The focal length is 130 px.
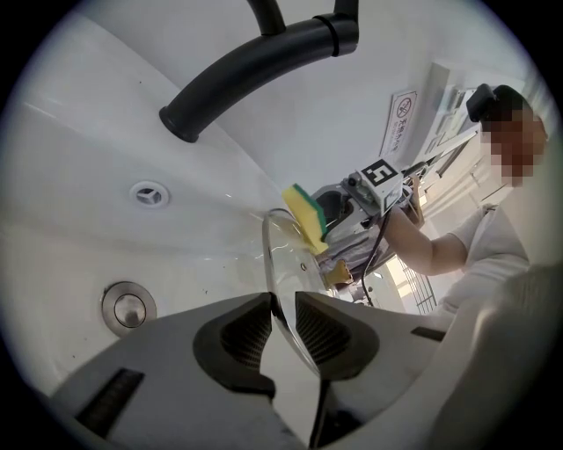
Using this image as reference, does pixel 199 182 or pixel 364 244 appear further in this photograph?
pixel 364 244

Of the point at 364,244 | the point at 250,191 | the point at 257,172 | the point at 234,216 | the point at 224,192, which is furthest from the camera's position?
the point at 364,244

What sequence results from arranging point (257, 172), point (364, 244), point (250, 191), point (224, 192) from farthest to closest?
point (364, 244) > point (257, 172) > point (250, 191) > point (224, 192)

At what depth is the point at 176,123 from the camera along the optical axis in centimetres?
7.7

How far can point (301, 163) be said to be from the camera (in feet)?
0.981

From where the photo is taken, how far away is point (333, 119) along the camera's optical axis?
221mm

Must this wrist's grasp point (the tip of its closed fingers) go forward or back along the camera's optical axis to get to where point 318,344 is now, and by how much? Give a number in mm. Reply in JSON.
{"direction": "back", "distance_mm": 41}

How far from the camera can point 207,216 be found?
0.434ft

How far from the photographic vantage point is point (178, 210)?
4.08 inches

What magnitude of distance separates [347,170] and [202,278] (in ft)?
1.557

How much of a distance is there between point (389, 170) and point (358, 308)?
0.791 ft

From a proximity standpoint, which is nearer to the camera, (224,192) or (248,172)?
(224,192)

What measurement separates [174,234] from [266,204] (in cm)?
14.0

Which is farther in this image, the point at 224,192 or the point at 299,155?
the point at 299,155

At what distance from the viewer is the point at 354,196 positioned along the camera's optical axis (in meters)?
0.235

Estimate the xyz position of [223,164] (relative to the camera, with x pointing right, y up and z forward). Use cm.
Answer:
(-6.9, 7.2, 14.0)

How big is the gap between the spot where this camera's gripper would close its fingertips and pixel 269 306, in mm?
26

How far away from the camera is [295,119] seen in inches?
7.85

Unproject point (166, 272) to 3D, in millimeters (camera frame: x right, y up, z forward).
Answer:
(-146, -60, 131)

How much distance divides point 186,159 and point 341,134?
32.1cm

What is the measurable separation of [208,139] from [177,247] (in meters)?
0.137

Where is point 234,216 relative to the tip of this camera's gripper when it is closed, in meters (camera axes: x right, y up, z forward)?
(-0.067, 0.065, 0.048)

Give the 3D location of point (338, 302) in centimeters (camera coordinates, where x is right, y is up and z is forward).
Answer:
(3.8, -5.3, 7.9)

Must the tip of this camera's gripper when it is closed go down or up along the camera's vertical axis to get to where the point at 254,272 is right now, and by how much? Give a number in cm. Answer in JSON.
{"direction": "down", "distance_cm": 4.6}

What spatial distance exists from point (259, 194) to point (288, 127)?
138 millimetres

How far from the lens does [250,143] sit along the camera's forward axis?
210 millimetres

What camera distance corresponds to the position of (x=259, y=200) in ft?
0.654
